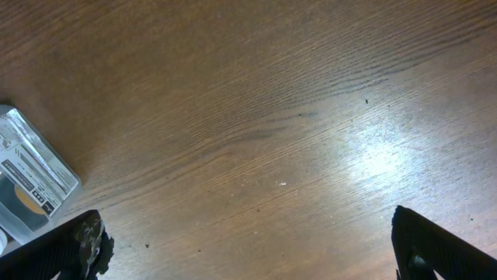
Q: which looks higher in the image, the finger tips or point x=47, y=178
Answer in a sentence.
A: In the image, point x=47, y=178 appears higher than the finger tips.
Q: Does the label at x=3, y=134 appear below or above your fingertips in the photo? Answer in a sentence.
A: In the photo, the label at x=3, y=134 is above the fingertips.
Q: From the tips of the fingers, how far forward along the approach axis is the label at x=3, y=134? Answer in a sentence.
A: Along the gripper's pointing direction, the label at x=3, y=134 lies ahead of the fingertips by 13.2 centimeters.
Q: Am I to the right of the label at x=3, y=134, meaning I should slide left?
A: yes
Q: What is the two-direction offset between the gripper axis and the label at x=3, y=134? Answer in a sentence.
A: The alignment correction needed for the label at x=3, y=134 in the gripper's frame is 19.5 centimeters left and 3.2 centimeters down.
